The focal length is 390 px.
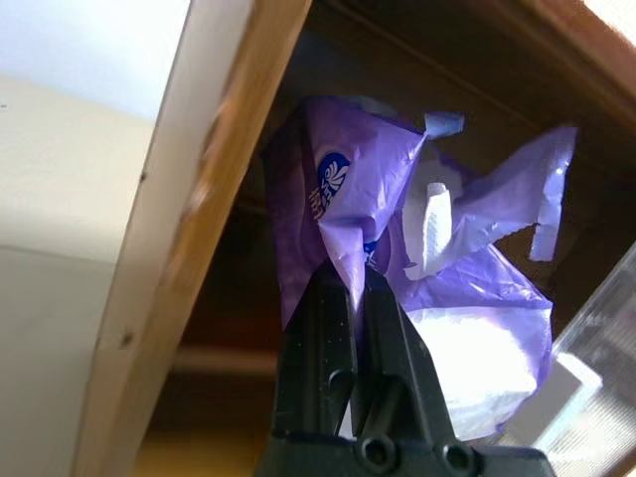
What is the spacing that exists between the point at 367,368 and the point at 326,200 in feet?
0.14

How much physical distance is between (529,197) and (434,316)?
0.136 ft

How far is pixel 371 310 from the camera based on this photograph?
3.12 inches

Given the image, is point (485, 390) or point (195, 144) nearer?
point (195, 144)

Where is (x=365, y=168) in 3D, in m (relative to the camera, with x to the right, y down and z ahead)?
(0.011, -0.016, 0.092)

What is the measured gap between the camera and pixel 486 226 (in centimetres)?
10.9

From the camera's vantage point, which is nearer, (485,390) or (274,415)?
(274,415)

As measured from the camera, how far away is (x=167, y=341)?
83mm

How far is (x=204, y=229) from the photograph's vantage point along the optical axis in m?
0.08

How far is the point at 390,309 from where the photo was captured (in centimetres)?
7.9

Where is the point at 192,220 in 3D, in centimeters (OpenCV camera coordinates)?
(-2.7, -0.4, 8.4)

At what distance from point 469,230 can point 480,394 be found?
0.154ft

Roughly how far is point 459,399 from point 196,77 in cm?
11.2

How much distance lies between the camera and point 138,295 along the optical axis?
10.1 centimetres

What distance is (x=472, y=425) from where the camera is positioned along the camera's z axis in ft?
0.38

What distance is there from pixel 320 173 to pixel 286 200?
2.3 centimetres

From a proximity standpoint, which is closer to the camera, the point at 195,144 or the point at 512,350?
the point at 195,144

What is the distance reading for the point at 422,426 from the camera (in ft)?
0.21

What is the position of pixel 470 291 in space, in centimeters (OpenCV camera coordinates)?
(4.3, 1.5, 11.0)

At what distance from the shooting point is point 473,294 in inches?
4.35

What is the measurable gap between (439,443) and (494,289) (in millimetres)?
63
